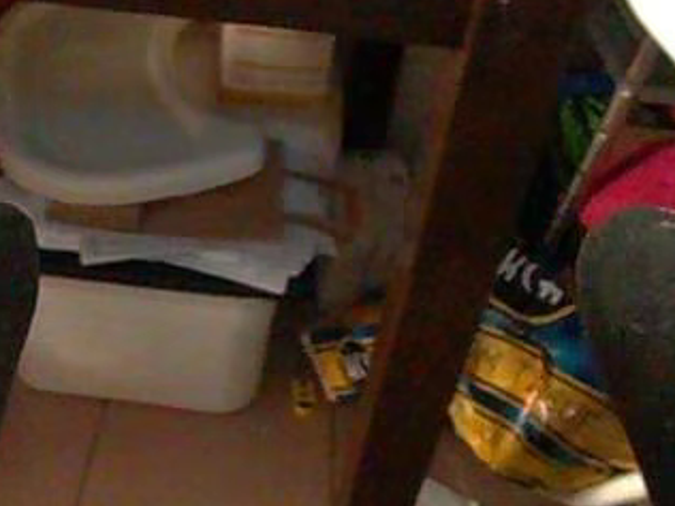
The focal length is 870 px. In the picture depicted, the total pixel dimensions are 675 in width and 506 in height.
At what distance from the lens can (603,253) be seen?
0.10 m

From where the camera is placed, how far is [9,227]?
89 millimetres

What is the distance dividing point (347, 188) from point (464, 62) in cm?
47.7

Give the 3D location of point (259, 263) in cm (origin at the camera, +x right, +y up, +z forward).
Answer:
(-7.9, -1.0, 86.8)

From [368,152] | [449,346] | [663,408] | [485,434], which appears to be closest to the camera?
[663,408]

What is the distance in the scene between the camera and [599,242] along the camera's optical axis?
0.341 ft

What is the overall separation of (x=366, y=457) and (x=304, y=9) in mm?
421

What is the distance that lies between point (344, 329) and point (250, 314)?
0.13 m

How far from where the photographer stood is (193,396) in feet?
3.27

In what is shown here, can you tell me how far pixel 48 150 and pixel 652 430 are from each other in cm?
86.7

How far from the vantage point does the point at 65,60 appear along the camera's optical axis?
995 mm

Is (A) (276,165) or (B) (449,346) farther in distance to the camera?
(A) (276,165)

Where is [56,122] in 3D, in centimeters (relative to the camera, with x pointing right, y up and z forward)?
(-30.5, 14.1, 91.4)

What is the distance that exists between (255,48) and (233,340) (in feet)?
1.08

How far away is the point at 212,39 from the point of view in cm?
104.5

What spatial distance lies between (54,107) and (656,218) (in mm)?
919

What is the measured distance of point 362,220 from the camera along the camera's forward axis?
0.95m

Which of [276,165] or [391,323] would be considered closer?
[391,323]

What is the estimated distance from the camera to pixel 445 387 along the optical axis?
696mm

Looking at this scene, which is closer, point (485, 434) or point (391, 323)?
point (391, 323)

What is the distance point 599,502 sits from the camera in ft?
2.67

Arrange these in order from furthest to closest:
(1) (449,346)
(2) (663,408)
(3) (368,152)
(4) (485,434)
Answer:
(3) (368,152)
(4) (485,434)
(1) (449,346)
(2) (663,408)

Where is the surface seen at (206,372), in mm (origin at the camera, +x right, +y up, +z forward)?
(-147, -132, 966)
